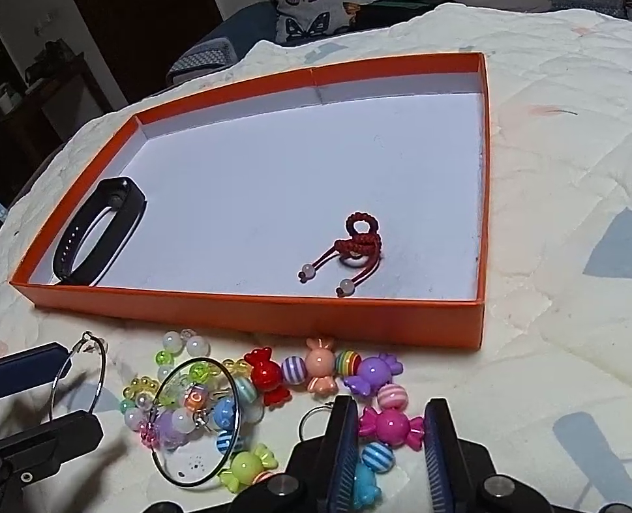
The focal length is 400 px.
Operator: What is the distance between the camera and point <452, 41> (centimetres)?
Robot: 29.9
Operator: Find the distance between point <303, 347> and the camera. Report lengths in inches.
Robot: 5.9
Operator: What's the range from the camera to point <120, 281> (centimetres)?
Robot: 22.2
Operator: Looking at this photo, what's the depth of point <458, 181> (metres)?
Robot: 0.182
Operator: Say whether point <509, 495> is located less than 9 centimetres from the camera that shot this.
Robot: Yes
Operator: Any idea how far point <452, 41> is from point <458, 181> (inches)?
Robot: 7.8
